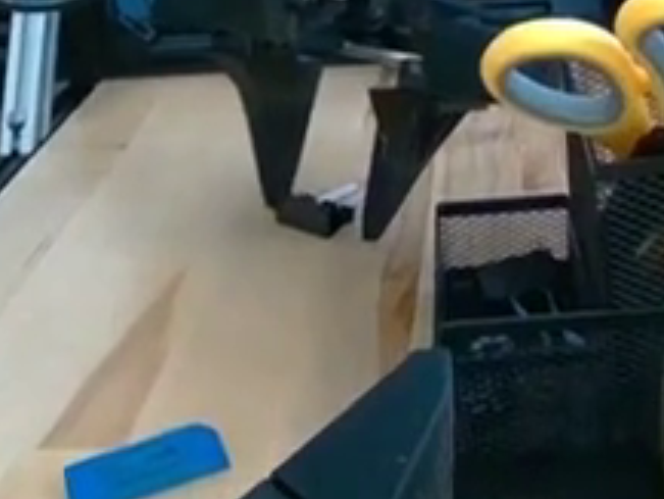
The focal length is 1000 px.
Q1. Give me the range from the camera to pixel (26, 111). (Unit: centimeters)
A1. That's 59.9 centimetres.

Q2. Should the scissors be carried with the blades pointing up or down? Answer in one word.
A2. Down

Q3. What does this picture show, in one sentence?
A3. It shows a dark robotic gripper around a small black object on a wooden tabletop, next to a black mesh desk organizer.

Q4. How far is pixel (478, 29) from me, looking through this camera (centimeters)?
A4. 39.4 centimetres, roughly.

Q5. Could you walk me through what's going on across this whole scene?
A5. Two dark gripper fingers are reaching down to a small black clip-like object on a light wooden surface. A flat blue object lies toward the lower left, and a black mesh organizer stands on the right. A pair of yellow and grey handle loops sticks up at the upper right.

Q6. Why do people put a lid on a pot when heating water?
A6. A lid traps the heat so the water boils faster.

Q7. Guess how far the blue eraser @ (142, 469) is from the lens. (Unit: centimeters)
A7. Approximately 33.8 centimetres.

Q8. Estimate the real-world distance between pixel (515, 430) and the blue eraser @ (142, 469). (Unit: centimeters)
A8. I get 12.3 centimetres.

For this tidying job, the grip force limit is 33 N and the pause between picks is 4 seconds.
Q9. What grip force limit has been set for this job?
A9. 33 N

